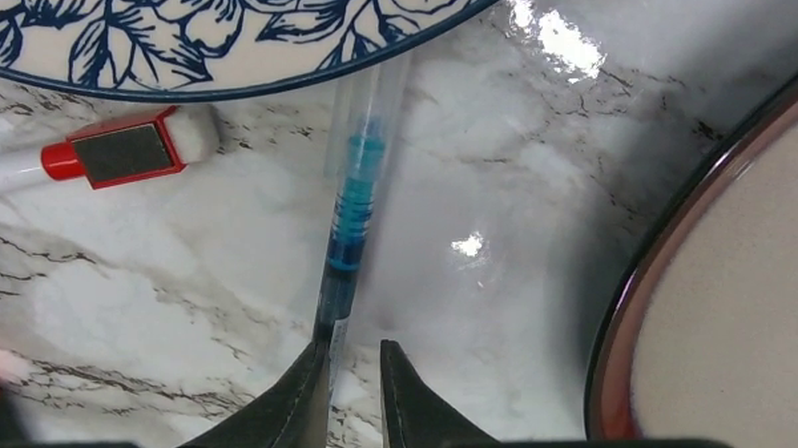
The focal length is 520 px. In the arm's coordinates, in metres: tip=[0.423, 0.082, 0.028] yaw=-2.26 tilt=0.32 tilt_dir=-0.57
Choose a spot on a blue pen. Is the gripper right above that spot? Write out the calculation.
Blue pen: at (367, 104)
Spot straight below the gripper: (357, 328)
Error right in the image: about 0.004 m
Error up in the image: about 0.067 m
Image right, in the arm's axes = (cos(yaw), sin(yaw)) = (cos(-2.26), sin(-2.26)) = (-0.636, -0.772)
Image up, in the arm's axes = (-sin(yaw), cos(yaw)) = (0.772, -0.636)
Move = error right * image right + error up * image up = 0.004 * (-0.636, -0.772) + 0.067 * (0.772, -0.636) = (0.049, -0.046) m
Target = tip + move = (0.423, 0.082) + (0.049, -0.046) = (0.472, 0.036) m
Length of the move = sqrt(0.049^2 + (-0.046)^2) = 0.067 m
Lined up (within 0.02 m)? 0.067 >= 0.02, so no
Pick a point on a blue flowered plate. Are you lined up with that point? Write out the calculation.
Blue flowered plate: at (149, 31)
Spot straight below the gripper: (357, 328)
Error right in the image: about -0.035 m
Error up in the image: about 0.085 m
Image right, in the arm's axes = (cos(yaw), sin(yaw)) = (cos(-2.26), sin(-2.26)) = (-0.636, -0.772)
Image up, in the arm's axes = (-sin(yaw), cos(yaw)) = (0.772, -0.636)
Move = error right * image right + error up * image up = -0.035 * (-0.636, -0.772) + 0.085 * (0.772, -0.636) = (0.088, -0.027) m
Target = tip + move = (0.423, 0.082) + (0.088, -0.027) = (0.511, 0.055) m
Length of the move = sqrt(0.088^2 + (-0.027)^2) = 0.092 m
Lined up (within 0.02 m)? 0.092 >= 0.02, so no
